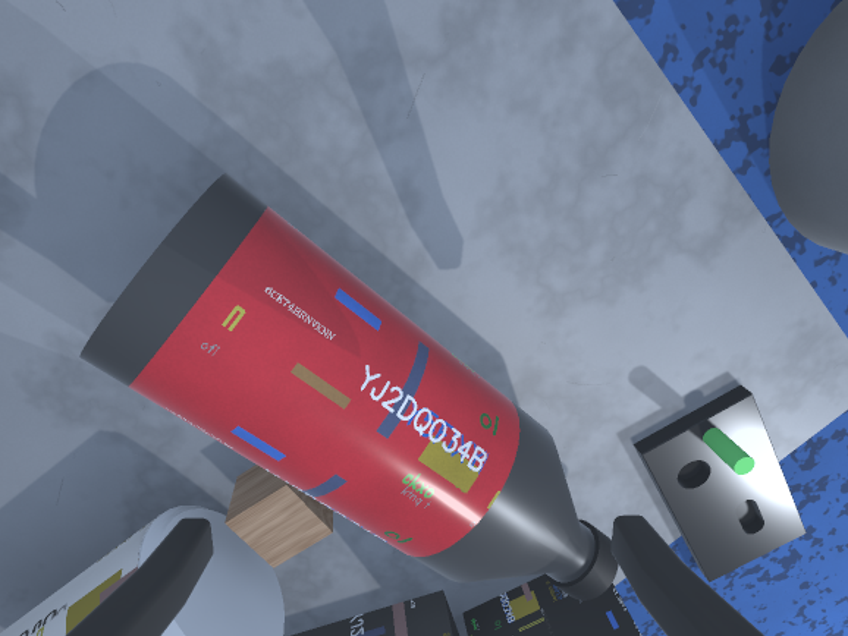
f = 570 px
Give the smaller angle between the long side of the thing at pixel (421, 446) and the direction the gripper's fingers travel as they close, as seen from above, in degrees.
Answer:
42
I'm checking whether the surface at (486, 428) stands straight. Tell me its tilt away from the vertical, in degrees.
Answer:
37
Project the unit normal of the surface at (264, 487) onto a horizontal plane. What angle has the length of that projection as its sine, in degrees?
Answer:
90
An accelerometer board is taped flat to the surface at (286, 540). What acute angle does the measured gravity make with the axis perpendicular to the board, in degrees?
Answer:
0
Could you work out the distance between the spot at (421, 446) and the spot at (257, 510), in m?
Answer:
0.085
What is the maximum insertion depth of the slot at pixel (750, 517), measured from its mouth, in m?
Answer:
0.006
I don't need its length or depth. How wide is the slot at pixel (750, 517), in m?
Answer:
0.011
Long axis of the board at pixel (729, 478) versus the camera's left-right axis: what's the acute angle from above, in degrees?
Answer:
59
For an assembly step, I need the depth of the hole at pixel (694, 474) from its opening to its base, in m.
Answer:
0.007
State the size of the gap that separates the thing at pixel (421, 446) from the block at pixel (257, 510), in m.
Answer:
0.011
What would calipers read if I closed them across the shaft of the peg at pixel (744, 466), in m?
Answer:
0.009
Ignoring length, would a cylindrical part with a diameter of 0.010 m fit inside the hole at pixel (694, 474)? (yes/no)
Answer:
Yes.
